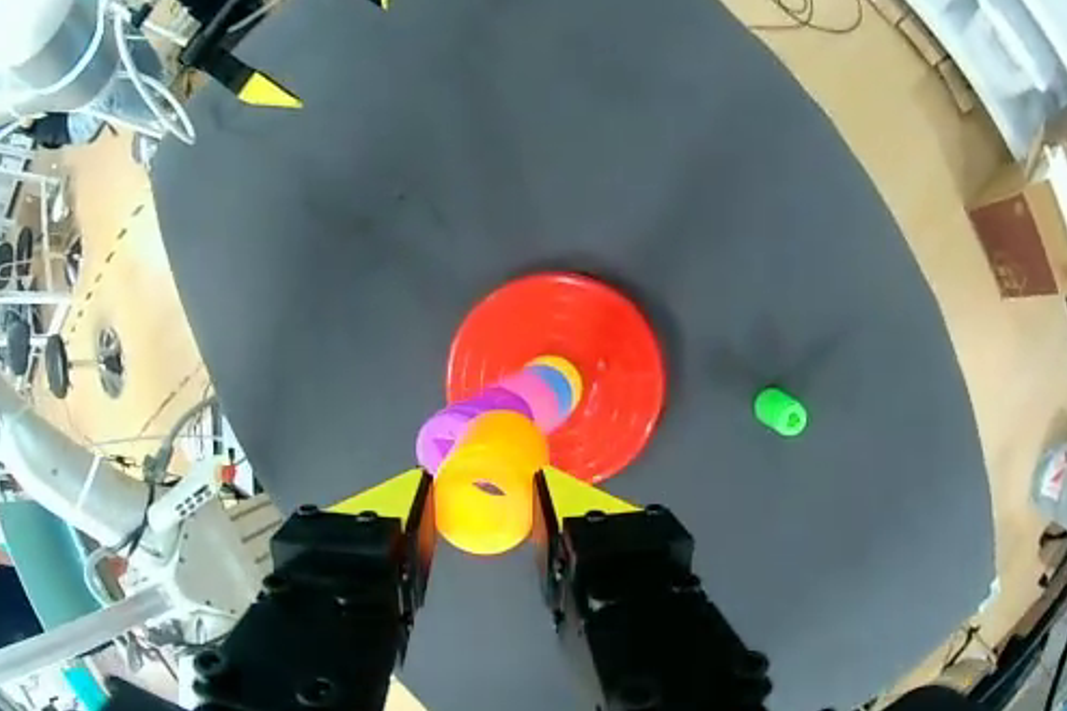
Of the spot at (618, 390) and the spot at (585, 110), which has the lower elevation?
the spot at (585, 110)
